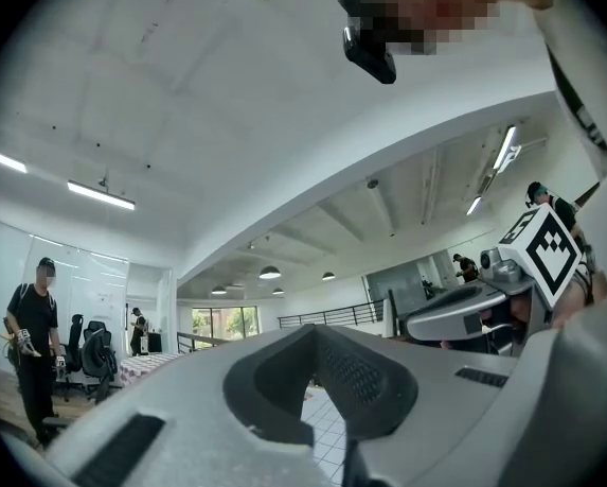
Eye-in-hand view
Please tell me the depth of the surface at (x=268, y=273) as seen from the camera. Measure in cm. approx. 371.0 centimetres
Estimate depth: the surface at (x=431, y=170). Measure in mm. approx. 2927 millimetres
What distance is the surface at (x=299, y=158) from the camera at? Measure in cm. approx. 146.3 centimetres
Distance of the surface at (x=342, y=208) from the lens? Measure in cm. approx. 453.4 centimetres
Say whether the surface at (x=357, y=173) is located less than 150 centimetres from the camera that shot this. yes
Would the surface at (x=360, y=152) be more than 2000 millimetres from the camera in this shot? no
